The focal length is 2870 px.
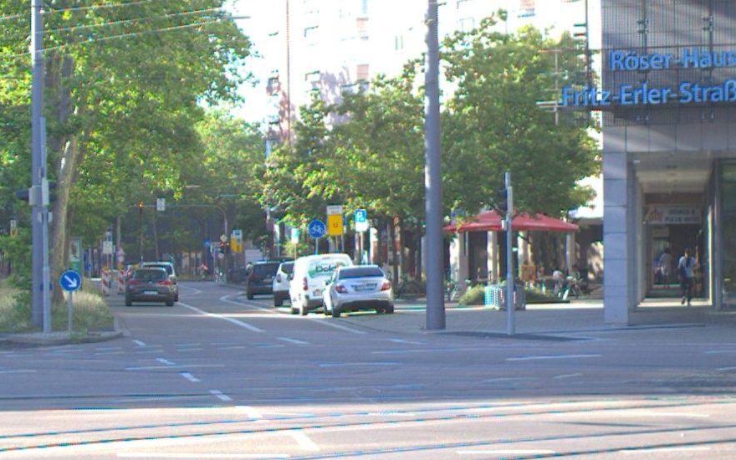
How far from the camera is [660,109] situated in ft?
212

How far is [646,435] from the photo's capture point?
25.3 metres

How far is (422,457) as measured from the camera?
74.7ft

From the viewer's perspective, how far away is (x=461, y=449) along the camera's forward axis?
941 inches

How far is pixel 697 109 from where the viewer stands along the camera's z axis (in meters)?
64.4
